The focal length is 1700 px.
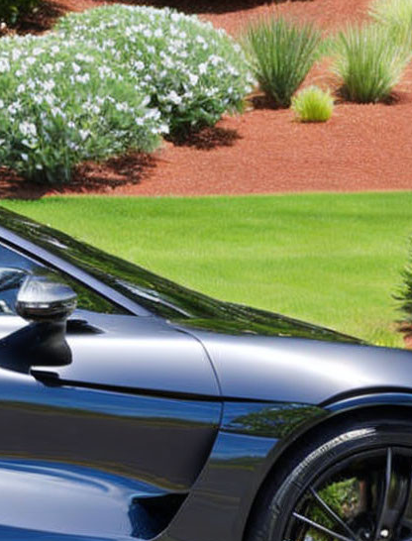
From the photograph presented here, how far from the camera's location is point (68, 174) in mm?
13516

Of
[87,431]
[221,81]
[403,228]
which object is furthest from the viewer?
[221,81]

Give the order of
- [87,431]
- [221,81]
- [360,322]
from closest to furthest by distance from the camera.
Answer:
[87,431], [360,322], [221,81]

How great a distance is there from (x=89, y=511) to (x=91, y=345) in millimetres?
437

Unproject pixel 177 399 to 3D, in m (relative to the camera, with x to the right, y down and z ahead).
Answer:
(-0.07, 0.34, 4.45)

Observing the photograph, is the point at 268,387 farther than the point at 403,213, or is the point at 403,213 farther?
the point at 403,213

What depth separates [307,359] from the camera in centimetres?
459

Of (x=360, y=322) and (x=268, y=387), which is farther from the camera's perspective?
(x=360, y=322)

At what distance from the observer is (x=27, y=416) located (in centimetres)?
440

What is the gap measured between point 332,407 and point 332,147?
418 inches

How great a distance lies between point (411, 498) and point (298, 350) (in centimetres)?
50

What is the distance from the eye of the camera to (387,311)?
9.15 m

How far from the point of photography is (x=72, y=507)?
4.41 m

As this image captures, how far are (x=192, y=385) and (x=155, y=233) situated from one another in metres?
7.10

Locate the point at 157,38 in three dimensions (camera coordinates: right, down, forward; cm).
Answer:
(-43, -207, 1517)

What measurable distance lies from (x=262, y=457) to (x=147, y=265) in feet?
19.9

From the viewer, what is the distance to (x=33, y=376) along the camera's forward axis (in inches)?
174

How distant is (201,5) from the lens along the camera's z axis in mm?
20484

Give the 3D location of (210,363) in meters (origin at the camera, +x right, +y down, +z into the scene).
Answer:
(0.01, 0.25, 4.51)

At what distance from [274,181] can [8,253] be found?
9350 millimetres

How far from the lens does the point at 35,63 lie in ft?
44.9

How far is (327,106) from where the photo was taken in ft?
51.8
